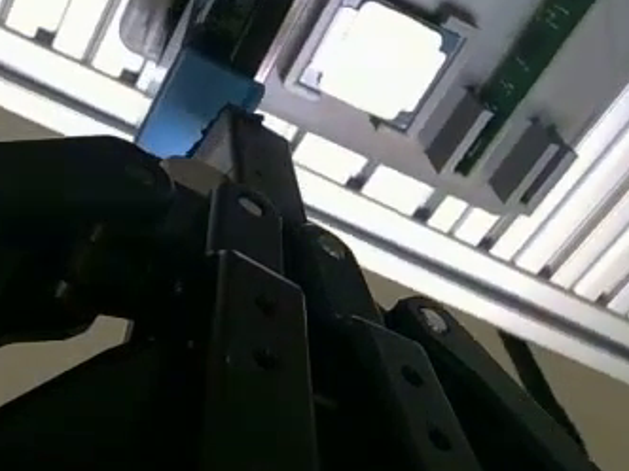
[request] please estimate depth for the disk at pixel (188, 103)
In cm, please.
[reply] 16.5 cm
[request] depth of pixel (281, 193)
In cm, please.
[reply] 13.8 cm
[request] Tell which is farther away: pixel (146, 371) or pixel (535, 405).
[reply] pixel (535, 405)
[request] For this image, determine the depth of pixel (412, 267). In cm, please.
[reply] 40.0 cm
[request] How far into the scene is pixel (8, 27), counting from the camera in cm?
[reply] 30.9 cm
[request] Roughly how much farther back than pixel (402, 70) is pixel (525, 275) in cm?
[reply] 9.3 cm
[request] What is the true 3D distance from the disk at pixel (188, 103) to pixel (8, 27) in cm?
[reply] 18.9 cm
[request] How far is pixel (281, 193) located from pixel (412, 267) in cm?
[reply] 26.9 cm
